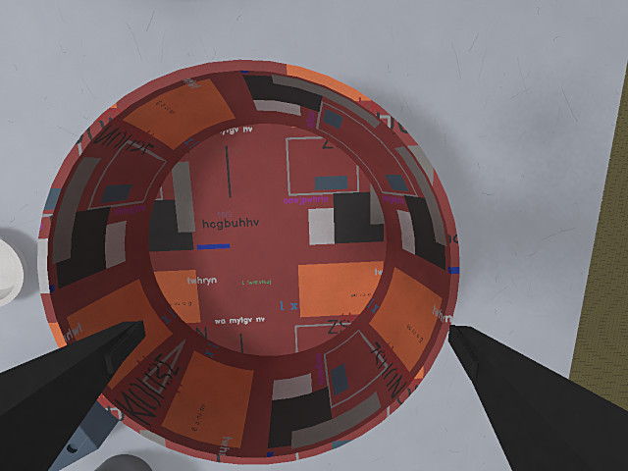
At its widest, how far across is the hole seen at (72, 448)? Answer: ~0.7 cm
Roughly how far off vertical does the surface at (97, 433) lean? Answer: ~0 deg
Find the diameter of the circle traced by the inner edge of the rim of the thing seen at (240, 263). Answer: ~19.5 cm
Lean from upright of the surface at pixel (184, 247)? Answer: ~90 deg
